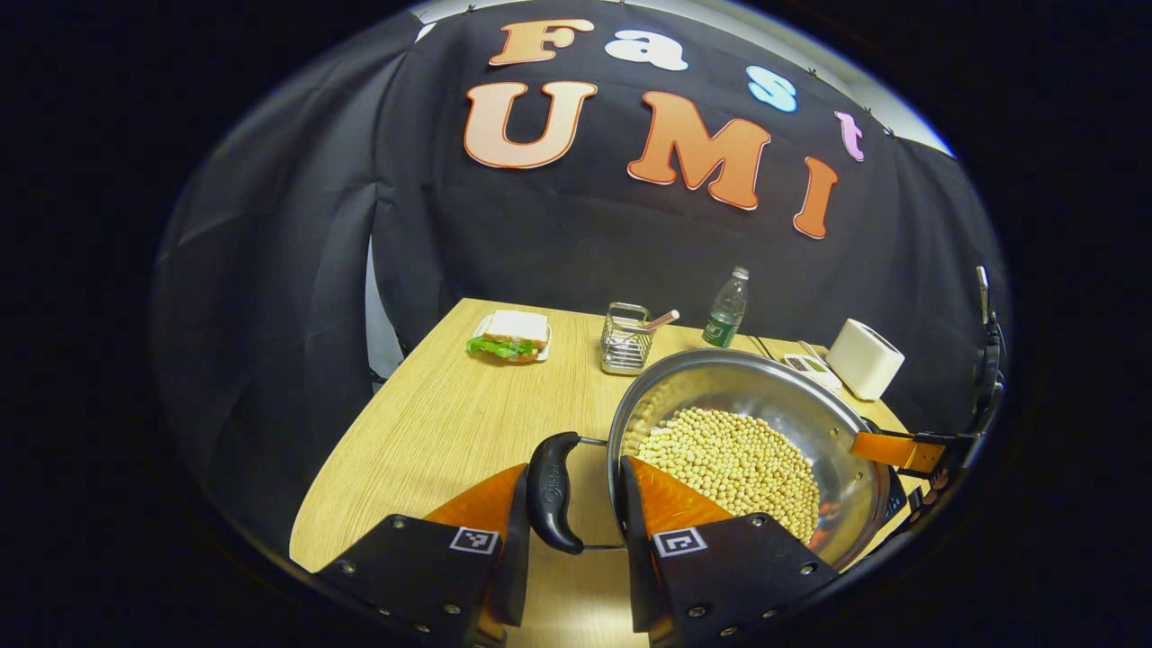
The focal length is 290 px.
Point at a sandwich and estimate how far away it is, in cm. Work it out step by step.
Pixel: (514, 338)
Opposite edges: (483, 331), (547, 341)
Size in pixels = sqrt((547 - 483)^2 + (341 - 331)^2) = 65 px
Real size ≈ 10.2 cm
Distance = focal length * real size / size in pixels = 290 * 10.2 / 65 = 45.5 cm
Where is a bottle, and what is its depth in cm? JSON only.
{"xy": [725, 316], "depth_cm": 47.6}
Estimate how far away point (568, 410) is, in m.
0.370
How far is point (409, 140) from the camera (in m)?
0.479
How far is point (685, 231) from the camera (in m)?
0.642
